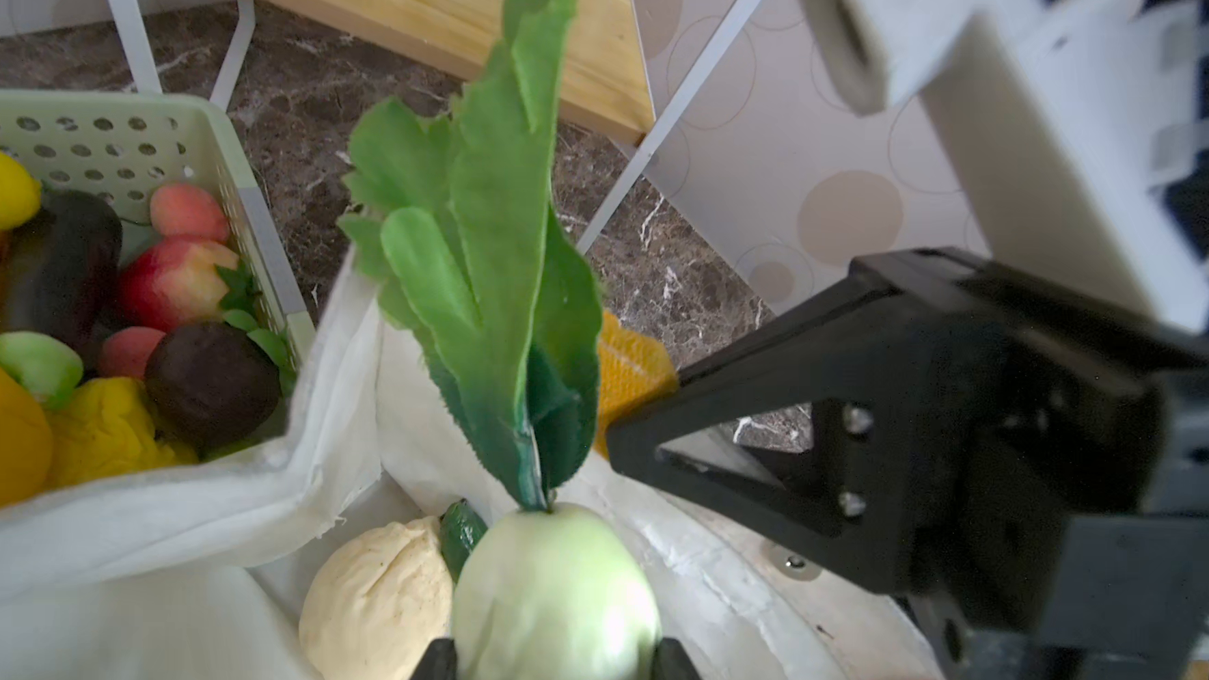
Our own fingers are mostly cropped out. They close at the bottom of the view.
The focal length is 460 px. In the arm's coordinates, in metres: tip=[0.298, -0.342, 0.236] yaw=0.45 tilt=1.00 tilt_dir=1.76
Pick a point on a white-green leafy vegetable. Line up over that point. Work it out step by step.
White-green leafy vegetable: pixel (555, 614)
Going straight down, the gripper lands at: (548, 668)
Offset right in the image ≈ -0.006 m
Offset up in the image ≈ 0.008 m
Image right, in the arm's axes = (cos(yaw), sin(yaw)) = (cos(0.45), sin(0.45)) = (0.900, 0.435)
Image up, in the arm's axes = (-sin(yaw), cos(yaw)) = (-0.435, 0.900)
Move = offset right * image right + offset up * image up = -0.006 * (0.900, 0.435) + 0.008 * (-0.435, 0.900) = (-0.009, 0.005) m
Goal = tip + move = (0.298, -0.342) + (-0.009, 0.005) = (0.289, -0.337) m
Distance to move = sqrt((-0.009)^2 + 0.005^2) = 0.010 m
Lined up already (within 0.02 m)? 0.010 < 0.02, so yes
